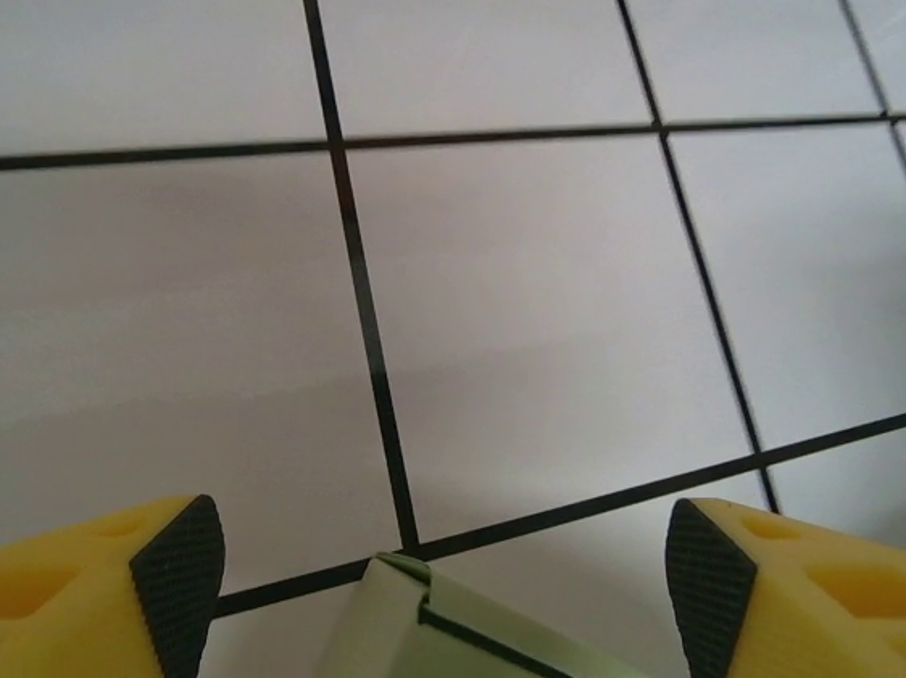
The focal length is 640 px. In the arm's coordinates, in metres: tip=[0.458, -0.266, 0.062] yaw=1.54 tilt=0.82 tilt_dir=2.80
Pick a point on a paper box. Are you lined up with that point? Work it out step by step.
Paper box: at (411, 622)
Going straight down, the gripper lands at: (370, 517)
Offset right in the image ≈ 0.010 m
Offset up in the image ≈ -0.022 m
Image right, in the arm's axes = (cos(yaw), sin(yaw)) = (cos(1.54), sin(1.54)) = (0.031, 1.000)
Image up, in the arm's axes = (-sin(yaw), cos(yaw)) = (-1.000, 0.031)
Move = offset right * image right + offset up * image up = 0.010 * (0.031, 1.000) + (-0.022) * (-1.000, 0.031) = (0.022, 0.009) m
Target = tip + move = (0.458, -0.266) + (0.022, 0.009) = (0.480, -0.257) m
Length of the move = sqrt(0.022^2 + 0.009^2) = 0.024 m
Lined up (within 0.02 m)? 0.024 >= 0.02, so no
